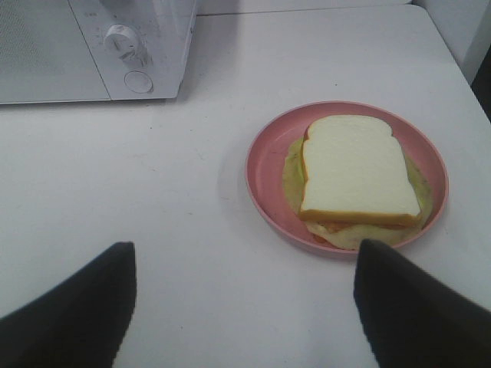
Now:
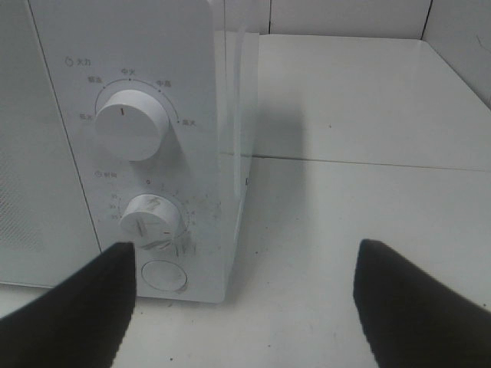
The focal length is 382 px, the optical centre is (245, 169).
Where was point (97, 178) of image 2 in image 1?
[86, 17]
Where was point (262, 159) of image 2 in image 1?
[206, 17]
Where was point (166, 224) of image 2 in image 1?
[129, 40]
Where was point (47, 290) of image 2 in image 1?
[70, 105]
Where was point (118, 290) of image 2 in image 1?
on the gripper
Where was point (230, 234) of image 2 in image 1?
[175, 55]
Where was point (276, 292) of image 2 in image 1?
[211, 93]
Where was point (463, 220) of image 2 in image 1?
[342, 40]
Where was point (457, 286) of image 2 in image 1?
[324, 77]
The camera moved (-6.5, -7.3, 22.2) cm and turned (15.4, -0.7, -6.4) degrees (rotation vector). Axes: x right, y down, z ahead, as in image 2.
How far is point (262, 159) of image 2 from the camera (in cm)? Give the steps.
In image 1: (206, 17)
Lens distortion: small
With the camera's turn undone = (206, 17) rotated by (-15.4, 0.7, 6.4) degrees = (224, 124)
Shift in x = 224 - 262 = -38 px
Pixels from centre = 224 - 245 = -21 px
Depth = (focal length · move right - pixels from centre · move ahead) / shift = (382 · (-6.5) - (-21) · 22.2) / (-38) = (-2483 - (-466.2)) / (-38) = -2016.8 / (-38) = 53.1 cm
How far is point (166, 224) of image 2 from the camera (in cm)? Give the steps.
In image 1: (129, 40)
Lens distortion: small
With the camera's turn undone = (129, 40) rotated by (-15.4, 0.7, 6.4) degrees = (149, 136)
Shift in y = 136 - 224 = -88 px
Pixels from centre = 136 - 169 = -33 px
Depth = (focal length · move down - pixels from centre · move ahead) / shift = (382 · (-7.3) - (-33) · 22.2) / (-88) = (-2788.6 - (-732.6)) / (-88) = -2056 / (-88) = 23.4 cm
